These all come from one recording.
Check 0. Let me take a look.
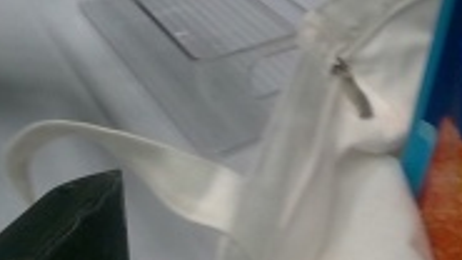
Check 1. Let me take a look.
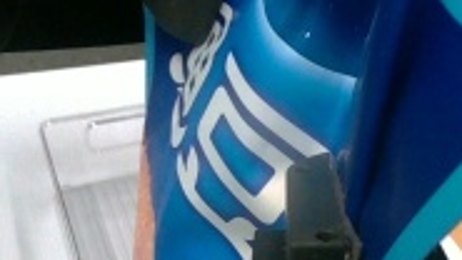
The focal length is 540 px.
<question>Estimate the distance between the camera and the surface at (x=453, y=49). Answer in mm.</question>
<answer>60</answer>
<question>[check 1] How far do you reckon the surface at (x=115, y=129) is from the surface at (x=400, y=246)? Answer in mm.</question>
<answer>447</answer>
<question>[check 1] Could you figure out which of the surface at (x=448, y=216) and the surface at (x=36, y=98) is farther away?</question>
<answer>surface at (x=36, y=98)</answer>
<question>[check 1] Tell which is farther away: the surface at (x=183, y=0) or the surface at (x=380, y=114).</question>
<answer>surface at (x=183, y=0)</answer>
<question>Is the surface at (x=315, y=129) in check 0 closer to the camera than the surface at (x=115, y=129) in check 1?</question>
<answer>Yes.</answer>
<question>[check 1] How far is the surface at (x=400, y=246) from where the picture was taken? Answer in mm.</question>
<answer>69</answer>
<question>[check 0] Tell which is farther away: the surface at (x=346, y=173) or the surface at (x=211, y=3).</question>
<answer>surface at (x=211, y=3)</answer>
